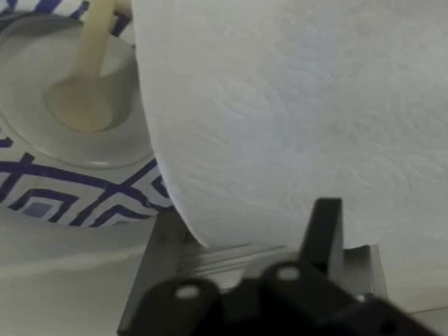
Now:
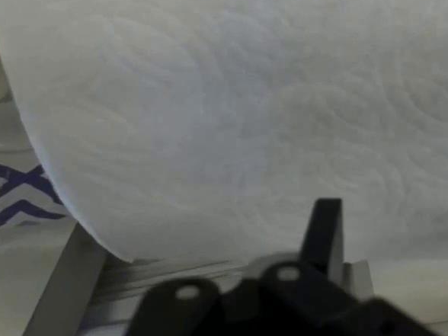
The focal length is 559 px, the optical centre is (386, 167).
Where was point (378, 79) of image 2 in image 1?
[389, 111]
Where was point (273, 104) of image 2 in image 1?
[318, 128]
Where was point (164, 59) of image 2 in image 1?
[248, 101]
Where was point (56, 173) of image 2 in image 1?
[169, 178]
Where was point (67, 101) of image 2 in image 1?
[182, 129]
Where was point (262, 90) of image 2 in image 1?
[311, 119]
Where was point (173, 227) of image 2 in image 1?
[244, 217]
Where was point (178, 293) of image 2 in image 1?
on the gripper
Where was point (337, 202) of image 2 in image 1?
on the gripper
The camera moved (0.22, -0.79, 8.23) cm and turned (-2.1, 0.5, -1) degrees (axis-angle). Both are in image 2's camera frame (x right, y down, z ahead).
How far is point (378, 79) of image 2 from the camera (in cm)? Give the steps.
Match in image 1: (389, 111)
Lens distortion: small
Corrected for the turn = (389, 111) rotated by (2.1, -0.5, 1) degrees = (385, 90)
Shift in y = 90 − 79 = 11 px
Pixels from centre = 90 − 167 = -77 px
Depth = (focal length × move down − pixels from centre × move ahead) ÷ shift = (559 × (-0.79) − (-77) × 8.23) ÷ 11 = (-441.61 − (-633.71)) ÷ 11 = 192.1 ÷ 11 = 17.5 cm
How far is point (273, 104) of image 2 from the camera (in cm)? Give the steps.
Match in image 1: (318, 128)
Lens distortion: small
Corrected for the turn = (318, 128) rotated by (2.1, -0.5, 1) degrees = (314, 106)
Shift in x = 314 − 273 = 41 px
Pixels from centre = 314 − 386 = -72 px
Depth = (focal length × move right − pixels from centre × move ahead) ÷ shift = (559 × 0.22 − (-72) × 8.23) ÷ 41 = (122.98 − (-592.56)) ÷ 41 = 715.54 ÷ 41 = 17.5 cm
